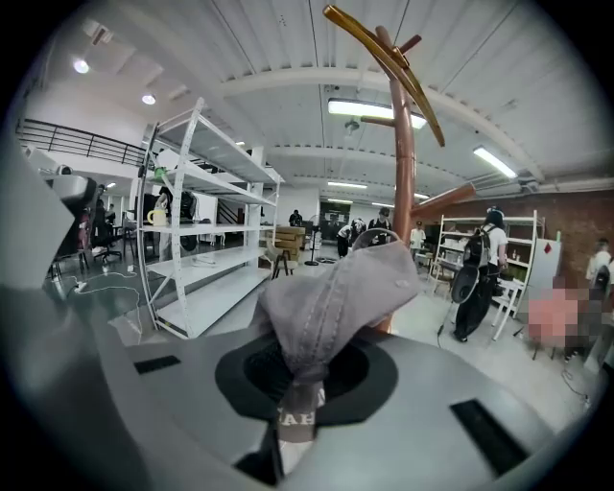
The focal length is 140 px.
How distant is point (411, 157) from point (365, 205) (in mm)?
5105

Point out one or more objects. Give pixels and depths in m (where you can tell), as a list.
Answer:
- rack (401,163): 0.202 m
- cap (337,297)

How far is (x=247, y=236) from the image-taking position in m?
2.724

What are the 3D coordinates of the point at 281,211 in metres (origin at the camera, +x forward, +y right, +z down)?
(4.906, -0.973, -1.171)

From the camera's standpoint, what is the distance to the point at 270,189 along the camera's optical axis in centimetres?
494.7

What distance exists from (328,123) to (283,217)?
11.158 ft

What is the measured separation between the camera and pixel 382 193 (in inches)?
174.25

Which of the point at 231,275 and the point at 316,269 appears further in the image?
the point at 316,269

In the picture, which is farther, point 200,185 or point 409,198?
point 200,185

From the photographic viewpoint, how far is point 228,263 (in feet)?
4.595

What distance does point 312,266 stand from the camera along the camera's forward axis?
3.701 meters

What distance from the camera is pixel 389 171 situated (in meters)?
3.246

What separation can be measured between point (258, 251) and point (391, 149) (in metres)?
3.158

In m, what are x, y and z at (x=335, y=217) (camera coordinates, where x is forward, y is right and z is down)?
(4.987, 0.903, -0.981)

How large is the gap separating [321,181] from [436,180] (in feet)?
10.781

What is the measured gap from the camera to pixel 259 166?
5.653ft

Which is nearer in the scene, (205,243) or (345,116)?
(345,116)

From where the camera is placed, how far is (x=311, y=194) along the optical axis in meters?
4.658
